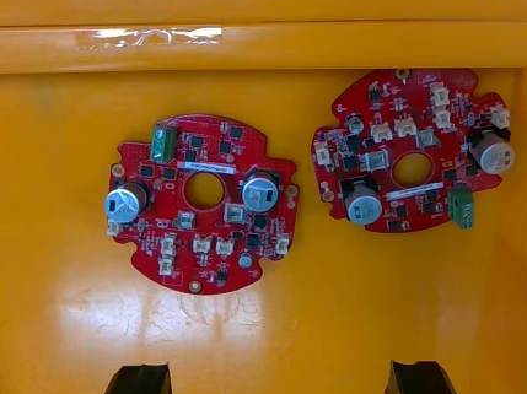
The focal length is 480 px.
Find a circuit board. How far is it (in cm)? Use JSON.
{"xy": [171, 241], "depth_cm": 23.5}
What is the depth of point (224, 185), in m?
0.235
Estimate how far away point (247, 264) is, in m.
0.239
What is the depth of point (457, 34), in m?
0.155
